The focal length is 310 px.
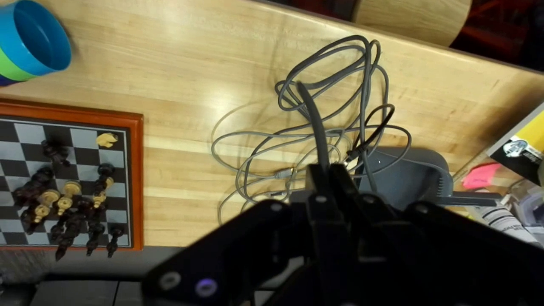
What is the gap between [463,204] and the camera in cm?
69.9

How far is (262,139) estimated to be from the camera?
0.60 meters

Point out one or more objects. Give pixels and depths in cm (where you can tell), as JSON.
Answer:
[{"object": "gray cable", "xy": [318, 127]}, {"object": "pale wood tabletop", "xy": [182, 59], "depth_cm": 48.4}, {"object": "chessboard", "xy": [136, 182], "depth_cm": 58.7}, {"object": "dark gray dustpan", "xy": [408, 182], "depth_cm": 73.5}]

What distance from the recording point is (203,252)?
0.09 m

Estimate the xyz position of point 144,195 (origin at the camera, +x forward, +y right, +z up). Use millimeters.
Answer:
(633, -260, -87)

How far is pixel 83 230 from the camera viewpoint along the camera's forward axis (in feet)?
2.07

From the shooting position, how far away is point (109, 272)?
84.70 inches

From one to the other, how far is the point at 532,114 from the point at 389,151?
0.27 meters

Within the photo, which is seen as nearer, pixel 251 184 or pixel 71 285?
pixel 251 184

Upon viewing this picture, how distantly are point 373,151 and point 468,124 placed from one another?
0.22m

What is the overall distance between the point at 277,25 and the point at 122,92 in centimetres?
26.8

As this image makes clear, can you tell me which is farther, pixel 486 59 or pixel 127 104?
pixel 486 59

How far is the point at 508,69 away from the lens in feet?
1.97

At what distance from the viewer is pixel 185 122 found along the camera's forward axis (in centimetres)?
55.2

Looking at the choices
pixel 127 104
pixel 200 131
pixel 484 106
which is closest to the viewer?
pixel 127 104

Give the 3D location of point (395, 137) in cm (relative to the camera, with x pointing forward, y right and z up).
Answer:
(65.4, 25.8, 3.2)

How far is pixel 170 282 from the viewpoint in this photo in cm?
8.1

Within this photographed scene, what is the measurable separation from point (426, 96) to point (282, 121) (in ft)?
0.93
